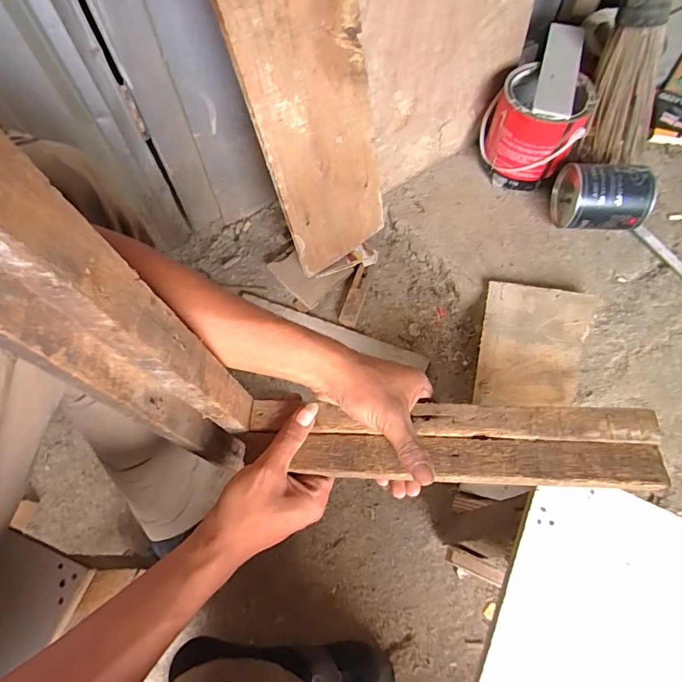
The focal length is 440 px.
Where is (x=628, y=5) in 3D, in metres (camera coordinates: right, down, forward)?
(0.438, -0.511, 0.663)

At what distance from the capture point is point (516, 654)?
1.131 ft

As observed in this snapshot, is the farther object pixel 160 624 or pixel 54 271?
pixel 160 624

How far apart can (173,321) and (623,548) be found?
40.7 centimetres

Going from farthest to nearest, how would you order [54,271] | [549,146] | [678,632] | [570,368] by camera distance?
[549,146] > [570,368] > [678,632] > [54,271]

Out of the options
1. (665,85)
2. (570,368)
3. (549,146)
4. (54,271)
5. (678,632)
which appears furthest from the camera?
(665,85)

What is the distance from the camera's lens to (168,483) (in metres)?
0.496

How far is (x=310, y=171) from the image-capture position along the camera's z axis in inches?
24.89

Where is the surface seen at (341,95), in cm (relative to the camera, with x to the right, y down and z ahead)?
(0.0, -33.3, 59.1)

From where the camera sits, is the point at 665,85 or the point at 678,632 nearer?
the point at 678,632

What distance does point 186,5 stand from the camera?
53.3cm

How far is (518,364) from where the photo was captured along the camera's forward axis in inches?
27.15

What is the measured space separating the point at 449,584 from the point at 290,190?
597mm

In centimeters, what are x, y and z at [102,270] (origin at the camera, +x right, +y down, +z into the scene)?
(-10.7, -3.2, 19.5)

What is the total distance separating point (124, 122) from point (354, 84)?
327 millimetres

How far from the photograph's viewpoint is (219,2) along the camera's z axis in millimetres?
439

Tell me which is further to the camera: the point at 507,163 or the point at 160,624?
the point at 507,163

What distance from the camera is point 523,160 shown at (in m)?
0.782

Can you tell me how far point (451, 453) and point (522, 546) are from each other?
0.112m

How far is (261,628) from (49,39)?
2.530ft

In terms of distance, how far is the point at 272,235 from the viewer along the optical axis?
855mm

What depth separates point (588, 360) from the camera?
0.693 metres

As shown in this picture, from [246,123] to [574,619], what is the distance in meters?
0.753
